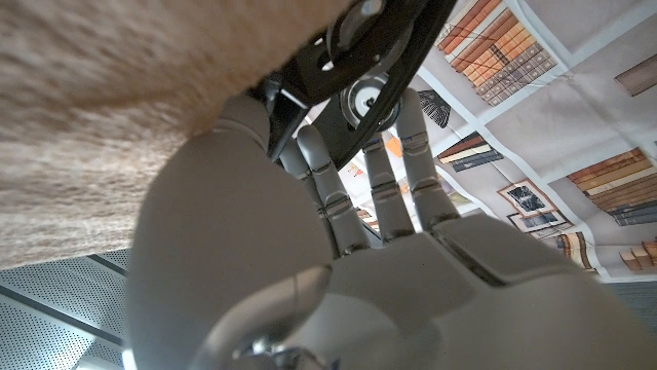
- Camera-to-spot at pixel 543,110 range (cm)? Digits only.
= 44.6
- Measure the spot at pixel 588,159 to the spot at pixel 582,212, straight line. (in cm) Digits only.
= 15.4
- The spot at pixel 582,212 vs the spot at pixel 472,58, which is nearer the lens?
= spot at pixel 472,58
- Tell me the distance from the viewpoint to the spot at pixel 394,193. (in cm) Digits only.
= 12.4
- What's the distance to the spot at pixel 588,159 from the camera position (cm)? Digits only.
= 47.4
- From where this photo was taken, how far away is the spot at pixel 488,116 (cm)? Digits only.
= 49.1
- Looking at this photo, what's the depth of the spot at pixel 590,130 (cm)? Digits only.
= 43.8
